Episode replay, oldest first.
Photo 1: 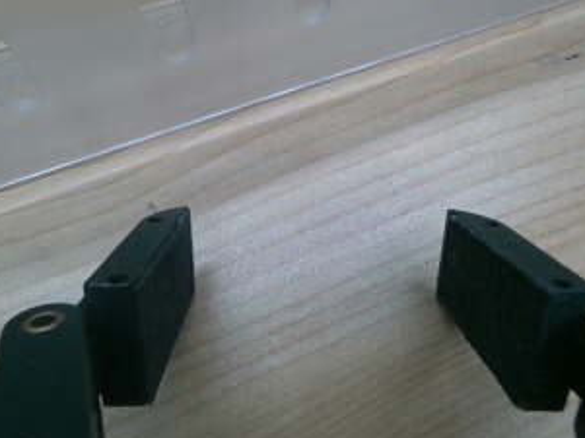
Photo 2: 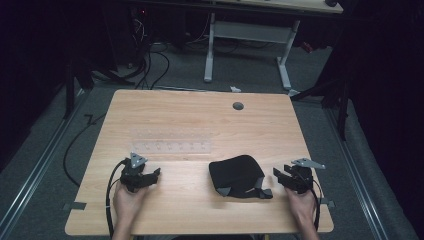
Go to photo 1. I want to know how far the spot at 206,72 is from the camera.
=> 6.1 inches
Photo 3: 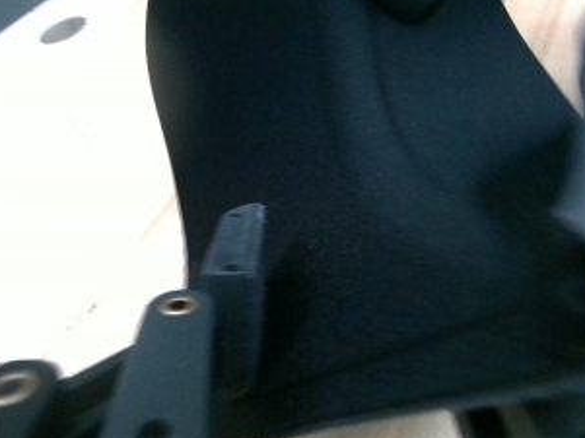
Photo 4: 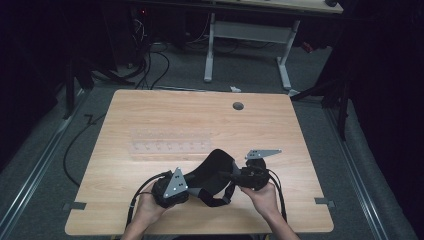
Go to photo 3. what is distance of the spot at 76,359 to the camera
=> 7.9 inches
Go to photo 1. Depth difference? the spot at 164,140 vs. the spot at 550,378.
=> 3.4 inches
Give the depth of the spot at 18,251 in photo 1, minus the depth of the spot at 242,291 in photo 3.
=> 2.5 inches
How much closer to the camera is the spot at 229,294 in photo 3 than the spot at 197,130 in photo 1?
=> 3.6 inches
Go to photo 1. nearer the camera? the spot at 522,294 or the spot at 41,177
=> The spot at 522,294
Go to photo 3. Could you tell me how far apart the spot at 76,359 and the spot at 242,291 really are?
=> 6.3 inches
